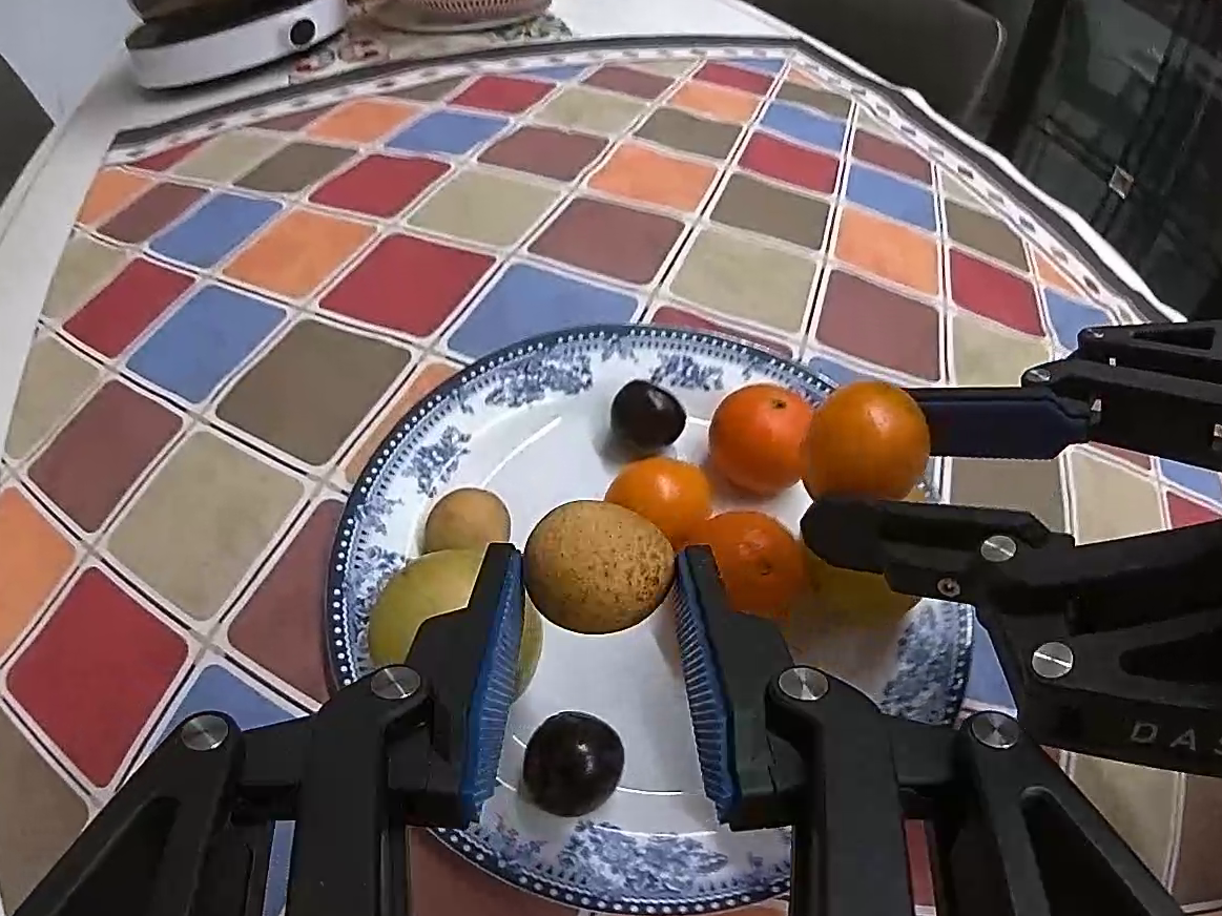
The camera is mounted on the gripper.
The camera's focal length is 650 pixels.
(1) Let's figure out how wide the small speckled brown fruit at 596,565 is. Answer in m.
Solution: About 0.026 m across.
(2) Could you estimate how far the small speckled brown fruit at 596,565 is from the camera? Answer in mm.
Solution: The depth is 106 mm.
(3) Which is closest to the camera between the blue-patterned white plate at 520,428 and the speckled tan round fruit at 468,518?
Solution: That would be the speckled tan round fruit.
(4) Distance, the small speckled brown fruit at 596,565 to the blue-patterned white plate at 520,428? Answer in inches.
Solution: Close to 5.5 in.
